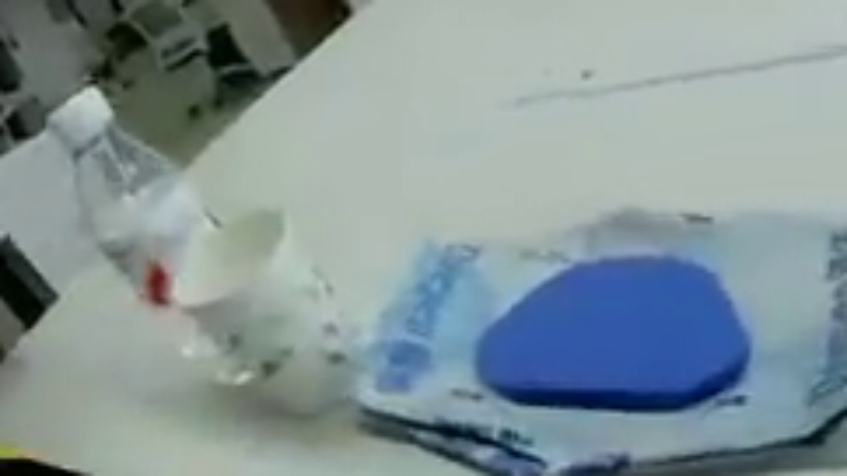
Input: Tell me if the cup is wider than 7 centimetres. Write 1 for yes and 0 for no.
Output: 0
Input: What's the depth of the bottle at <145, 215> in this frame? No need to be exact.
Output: around 33 centimetres
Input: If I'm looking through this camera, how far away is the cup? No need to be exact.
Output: around 30 centimetres
